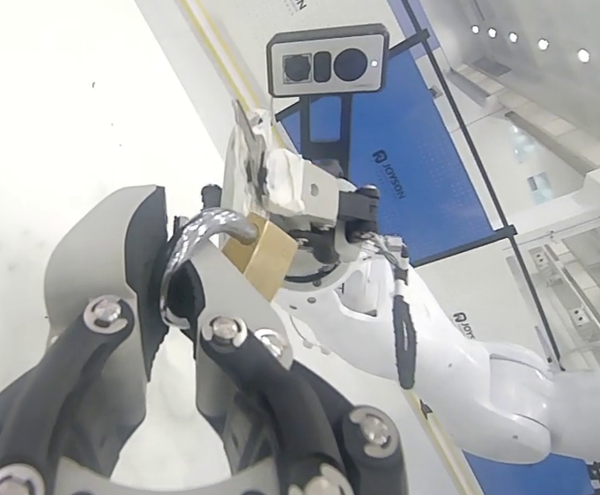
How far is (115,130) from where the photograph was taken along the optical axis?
0.40 metres

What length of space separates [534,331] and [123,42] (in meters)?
3.94

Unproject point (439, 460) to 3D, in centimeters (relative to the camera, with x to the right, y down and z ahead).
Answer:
(114.2, 178.8, 400.7)

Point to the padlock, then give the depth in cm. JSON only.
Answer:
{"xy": [265, 262], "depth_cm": 15.5}

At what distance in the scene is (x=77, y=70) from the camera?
364mm

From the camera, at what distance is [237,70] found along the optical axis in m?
2.72

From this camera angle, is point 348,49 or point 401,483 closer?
point 401,483

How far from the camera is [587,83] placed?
6.58 metres

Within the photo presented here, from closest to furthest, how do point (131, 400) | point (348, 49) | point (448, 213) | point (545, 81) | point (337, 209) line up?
point (131, 400) → point (337, 209) → point (348, 49) → point (448, 213) → point (545, 81)

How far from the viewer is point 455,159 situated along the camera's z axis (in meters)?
2.92

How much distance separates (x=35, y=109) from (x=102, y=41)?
0.583 feet

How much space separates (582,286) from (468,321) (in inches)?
144.10

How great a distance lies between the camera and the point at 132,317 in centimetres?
8.2

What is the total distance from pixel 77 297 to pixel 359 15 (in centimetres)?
279.6

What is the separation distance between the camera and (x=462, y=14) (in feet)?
22.75

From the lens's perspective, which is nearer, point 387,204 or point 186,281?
point 186,281

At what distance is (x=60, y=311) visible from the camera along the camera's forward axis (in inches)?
3.47

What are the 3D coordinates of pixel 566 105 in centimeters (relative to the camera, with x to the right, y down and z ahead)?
(373.2, -203.3, 688.9)

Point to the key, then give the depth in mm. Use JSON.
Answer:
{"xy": [245, 156], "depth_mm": 157}
